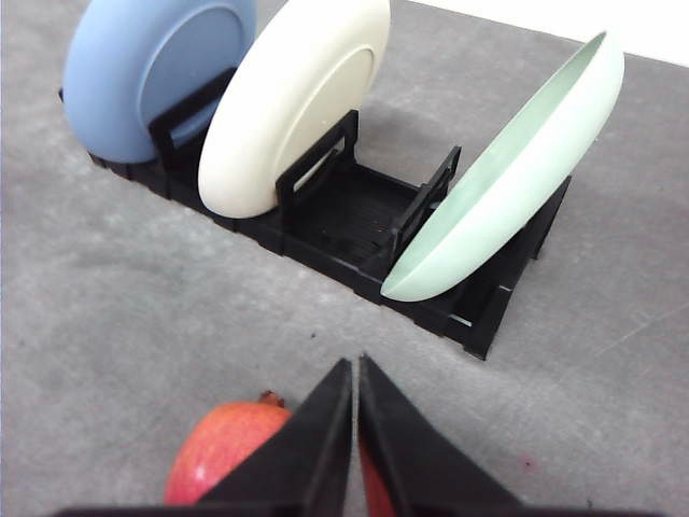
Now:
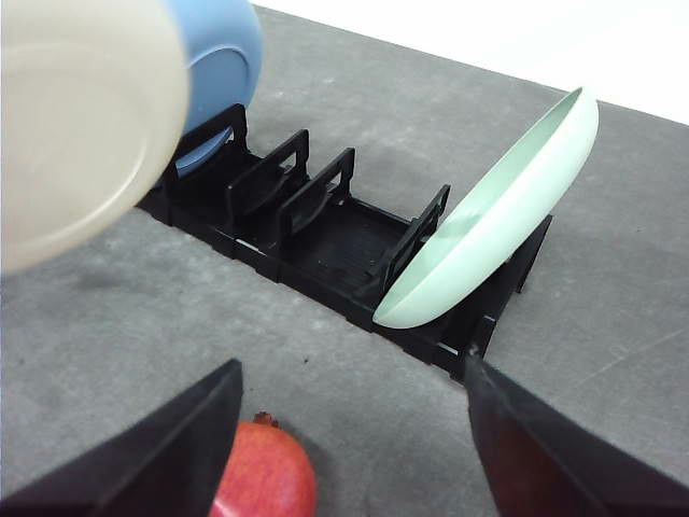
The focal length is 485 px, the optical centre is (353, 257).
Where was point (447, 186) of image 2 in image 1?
[457, 148]
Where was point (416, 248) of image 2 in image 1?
[425, 215]
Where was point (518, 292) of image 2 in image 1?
[534, 258]
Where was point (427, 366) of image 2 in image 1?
[440, 339]
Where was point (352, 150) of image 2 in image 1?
[355, 113]
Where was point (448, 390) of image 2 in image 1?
[461, 363]
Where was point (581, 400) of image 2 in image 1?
[602, 370]
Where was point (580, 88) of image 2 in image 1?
[604, 33]
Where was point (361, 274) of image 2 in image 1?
[369, 244]
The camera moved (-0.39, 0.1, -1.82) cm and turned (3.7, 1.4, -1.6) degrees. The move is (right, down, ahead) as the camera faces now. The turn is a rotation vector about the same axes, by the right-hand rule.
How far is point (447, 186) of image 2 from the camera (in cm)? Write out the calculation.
In image 1: (457, 148)
Lens distortion: small
With the camera's turn undone = (457, 148) rotated by (-3.7, -1.4, 1.6) degrees = (446, 184)
Shift in y = 184 - 186 = -2 px, too small to triangulate
Estimated depth ~ 40.3 cm
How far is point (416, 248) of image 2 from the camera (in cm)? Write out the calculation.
In image 1: (425, 215)
Lens distortion: small
With the camera's turn undone = (425, 215) rotated by (-3.7, -1.4, 1.6) degrees = (413, 248)
Shift in x = 413 - 416 = -3 px, too small to triangulate
Estimated depth ~ 40.1 cm
